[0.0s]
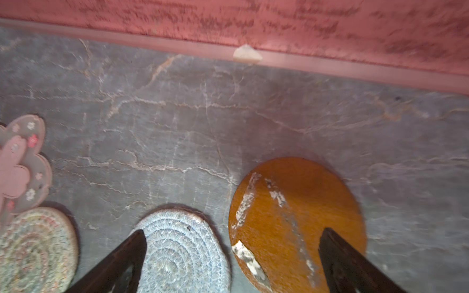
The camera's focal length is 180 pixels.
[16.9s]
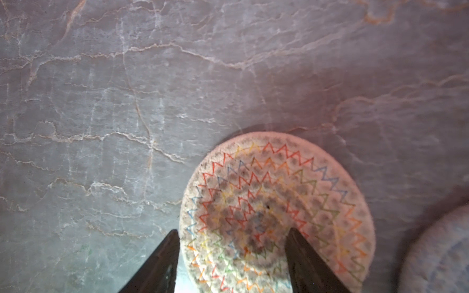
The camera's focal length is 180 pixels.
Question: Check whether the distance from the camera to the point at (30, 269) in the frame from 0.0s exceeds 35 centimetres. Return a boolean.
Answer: false

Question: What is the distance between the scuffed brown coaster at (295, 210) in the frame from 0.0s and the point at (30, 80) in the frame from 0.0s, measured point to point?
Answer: The real-world distance between the scuffed brown coaster at (295, 210) in the frame from 0.0s and the point at (30, 80) in the frame from 0.0s is approximately 38.4 centimetres.

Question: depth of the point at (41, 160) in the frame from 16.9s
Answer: Measured from the camera, the point at (41, 160) in the frame from 16.9s is 16.2 centimetres away.

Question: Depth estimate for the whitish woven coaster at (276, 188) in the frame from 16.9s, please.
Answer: The camera is separated from the whitish woven coaster at (276, 188) in the frame from 16.9s by 10.1 centimetres.

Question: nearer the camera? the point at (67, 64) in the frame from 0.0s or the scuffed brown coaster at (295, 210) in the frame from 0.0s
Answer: Between the point at (67, 64) in the frame from 0.0s and the scuffed brown coaster at (295, 210) in the frame from 0.0s, the one more in the foreground is the scuffed brown coaster at (295, 210) in the frame from 0.0s.

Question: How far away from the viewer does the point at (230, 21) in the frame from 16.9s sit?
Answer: Relative to the camera, the point at (230, 21) in the frame from 16.9s sits at a depth of 12.3 centimetres.

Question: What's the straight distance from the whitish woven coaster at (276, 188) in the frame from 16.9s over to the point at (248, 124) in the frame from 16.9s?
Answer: The distance from the whitish woven coaster at (276, 188) in the frame from 16.9s to the point at (248, 124) in the frame from 16.9s is 4.1 centimetres.

